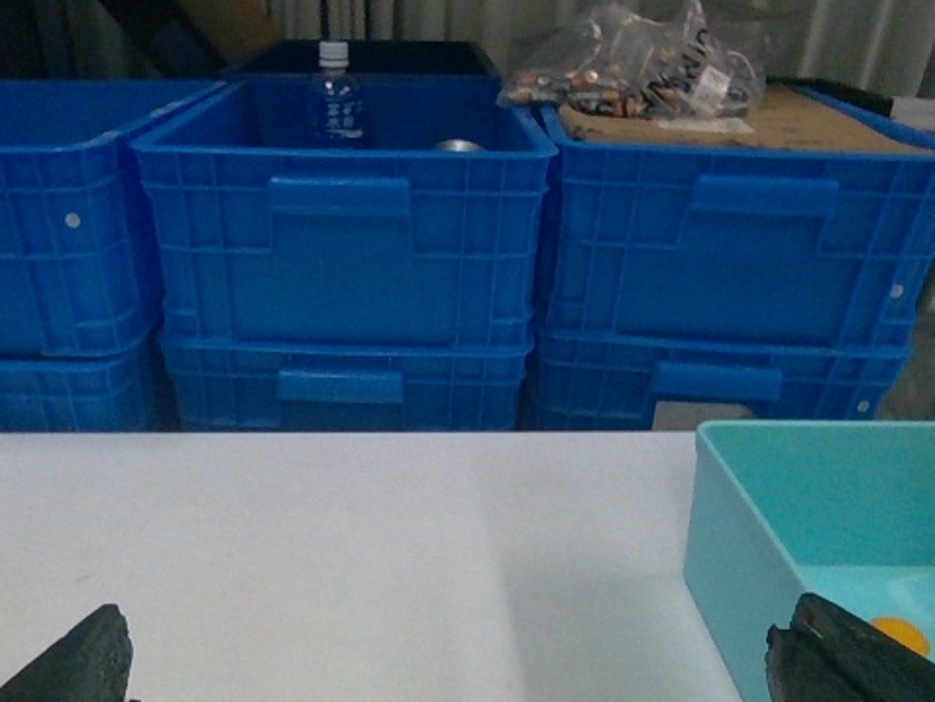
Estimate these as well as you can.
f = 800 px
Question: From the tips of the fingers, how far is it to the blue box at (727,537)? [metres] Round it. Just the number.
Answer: 0.35

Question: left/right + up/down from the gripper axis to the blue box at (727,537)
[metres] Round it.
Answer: 0.17 to the right / 0.18 down

